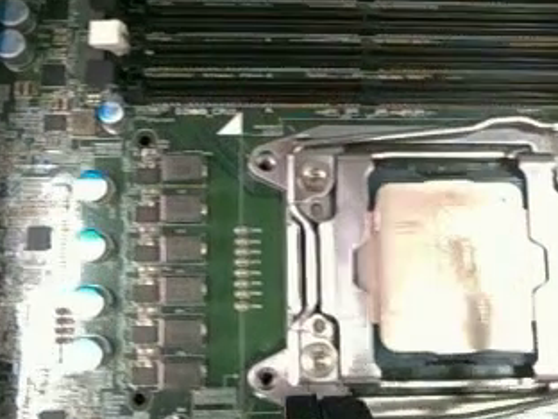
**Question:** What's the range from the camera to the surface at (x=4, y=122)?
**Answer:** About 18.7 cm from the camera.

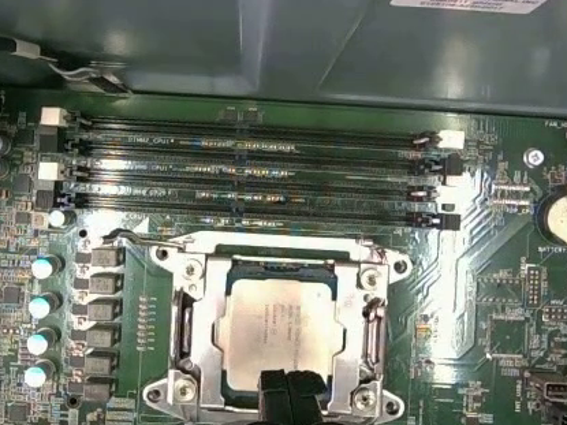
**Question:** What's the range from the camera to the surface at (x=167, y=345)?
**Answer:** About 21.4 cm from the camera.

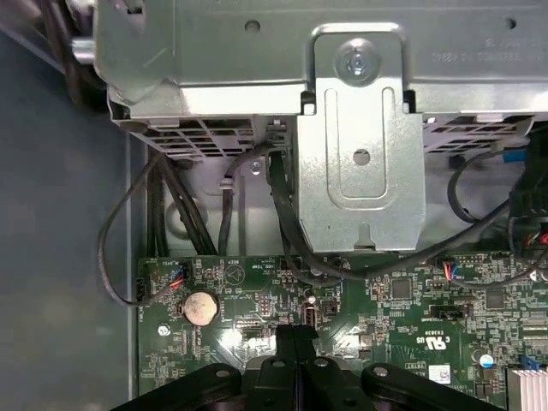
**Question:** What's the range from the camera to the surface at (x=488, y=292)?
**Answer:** About 20.8 cm from the camera.

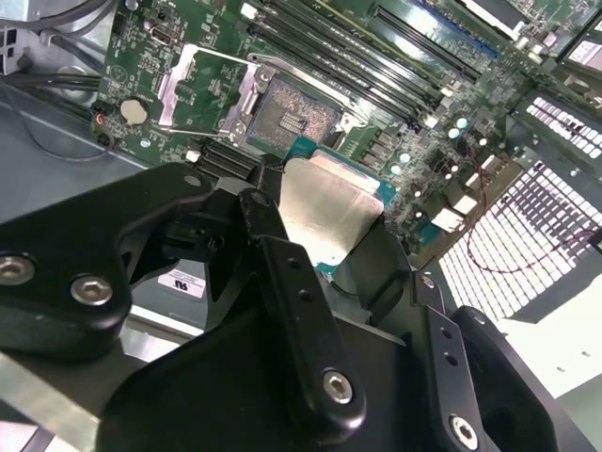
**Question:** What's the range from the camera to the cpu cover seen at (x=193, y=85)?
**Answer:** About 28.1 cm from the camera.

